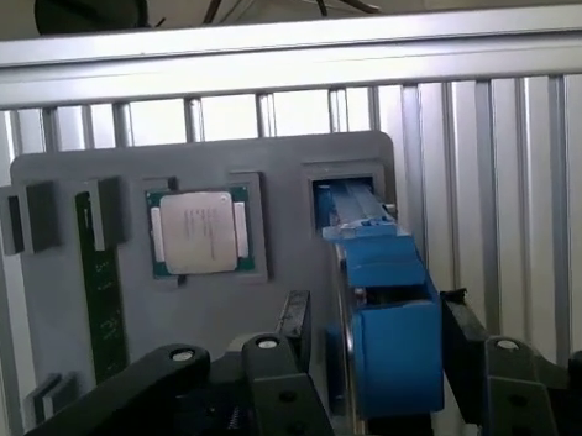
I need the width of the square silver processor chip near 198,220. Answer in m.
0.038 meters
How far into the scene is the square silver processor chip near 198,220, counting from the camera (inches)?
9.9 inches
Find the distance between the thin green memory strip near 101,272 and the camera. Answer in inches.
9.9 inches
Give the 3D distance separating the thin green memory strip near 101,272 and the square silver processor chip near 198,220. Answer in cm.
5.7 centimeters
